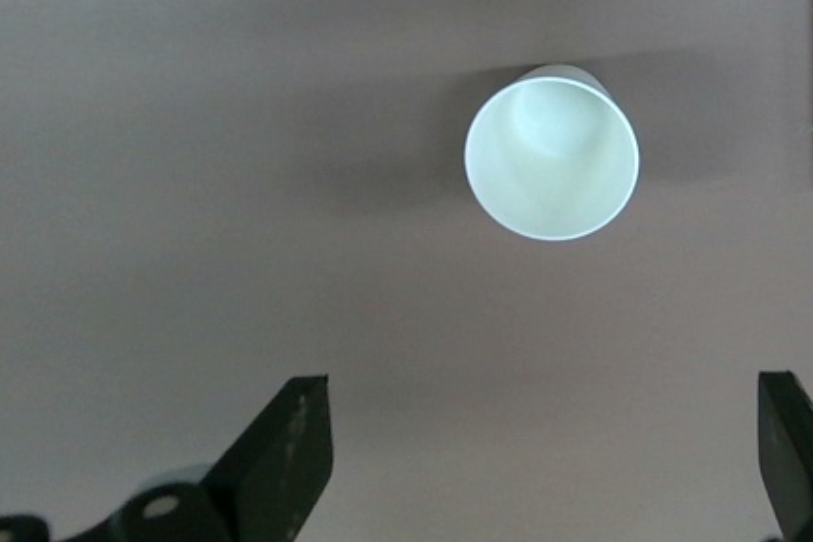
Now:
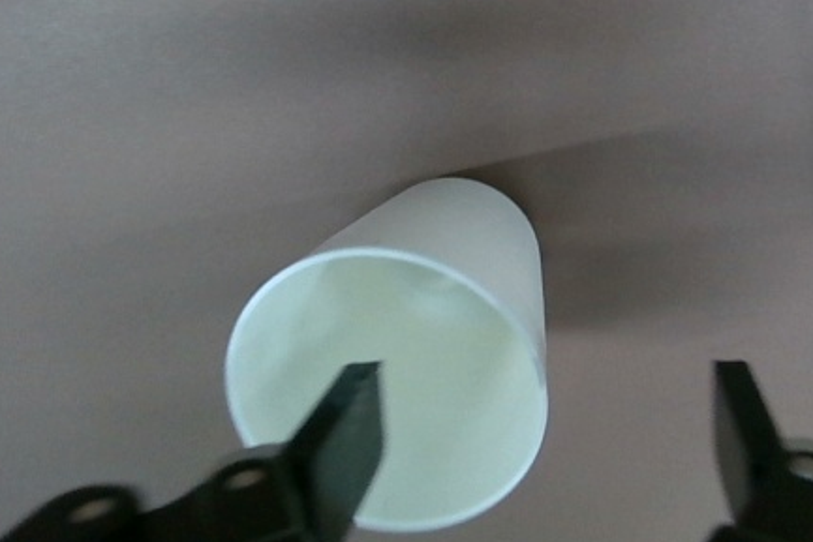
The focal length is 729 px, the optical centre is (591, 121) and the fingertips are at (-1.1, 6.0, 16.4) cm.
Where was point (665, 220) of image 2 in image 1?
[689, 104]
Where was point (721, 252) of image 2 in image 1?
[721, 127]
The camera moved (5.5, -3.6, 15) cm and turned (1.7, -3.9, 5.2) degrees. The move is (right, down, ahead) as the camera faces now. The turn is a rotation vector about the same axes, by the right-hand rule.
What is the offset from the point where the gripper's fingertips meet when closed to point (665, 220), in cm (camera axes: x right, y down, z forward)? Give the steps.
In image 1: (689, 104)
Lens distortion: small
With the camera's turn undone = (689, 104) rotated by (-1.7, 3.9, -5.2) degrees = (739, 114)
Disparity in y = 114 - 220 = -106 px
Pixels from centre = 114 - 121 = -7 px
Depth = (focal length * move down - pixels from centre * move ahead) / disparity = (729 * (-3.6) - (-7) * 15) / (-106) = (-2624.4 - (-105)) / (-106) = -2519.4 / (-106) = 23.8 cm
Right of the camera = (x - centre x) * depth / focal length = (665 - 591) * 23.8 / 729 = 2.4 cm
Down from the camera = (y - centre y) * depth / focal length = (220 - 121) * 23.8 / 729 = 3.2 cm
From the fingertips = (right, down, depth) - fingertips = (2.4, 3.2, 23.8) - (-1.1, 6.0, 16.4) = (3.5, -2.8, 7.4) cm
Between the fingers? no
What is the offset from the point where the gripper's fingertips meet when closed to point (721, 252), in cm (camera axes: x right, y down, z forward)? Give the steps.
In image 1: (721, 127)
Lens distortion: small
With the camera's turn undone = (721, 127) rotated by (-1.7, 3.9, -5.2) degrees = (774, 135)
Disparity in y = 135 - 252 = -117 px
Pixels from centre = 135 - 121 = 14 px
Depth = (focal length * move down - pixels from centre * move ahead) / disparity = (729 * (-3.6) - 14 * 15) / (-117) = (-2624.4 - 210) / (-117) = -2834.4 / (-117) = 24.2 cm
Right of the camera = (x - centre x) * depth / focal length = (721 - 591) * 24.2 / 729 = 4.3 cm
Down from the camera = (y - centre y) * depth / focal length = (252 - 121) * 24.2 / 729 = 4.3 cm
From the fingertips = (right, down, depth) - fingertips = (4.3, 4.3, 24.2) - (-1.1, 6.0, 16.4) = (5.4, -1.7, 7.8) cm
Between the fingers? no
